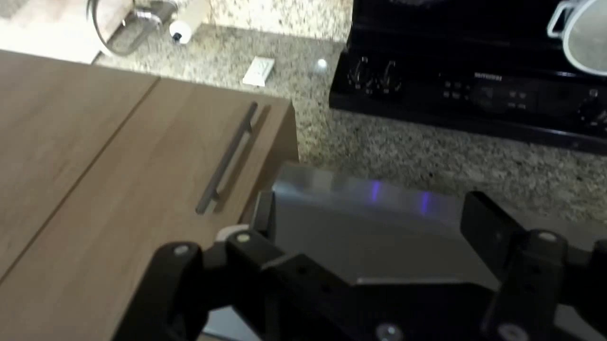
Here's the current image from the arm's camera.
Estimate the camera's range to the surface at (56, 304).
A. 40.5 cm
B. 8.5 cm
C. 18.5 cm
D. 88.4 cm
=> A
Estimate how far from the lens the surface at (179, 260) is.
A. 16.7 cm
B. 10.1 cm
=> B
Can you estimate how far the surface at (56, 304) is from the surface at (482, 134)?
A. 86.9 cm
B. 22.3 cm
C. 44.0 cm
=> A
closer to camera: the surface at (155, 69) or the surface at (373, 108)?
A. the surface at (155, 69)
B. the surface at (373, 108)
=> B
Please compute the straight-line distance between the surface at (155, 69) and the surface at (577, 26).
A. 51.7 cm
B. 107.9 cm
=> B
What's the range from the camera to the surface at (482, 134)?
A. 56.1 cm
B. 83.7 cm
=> B
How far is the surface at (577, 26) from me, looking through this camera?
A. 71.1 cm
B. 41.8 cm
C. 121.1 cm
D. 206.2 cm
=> A
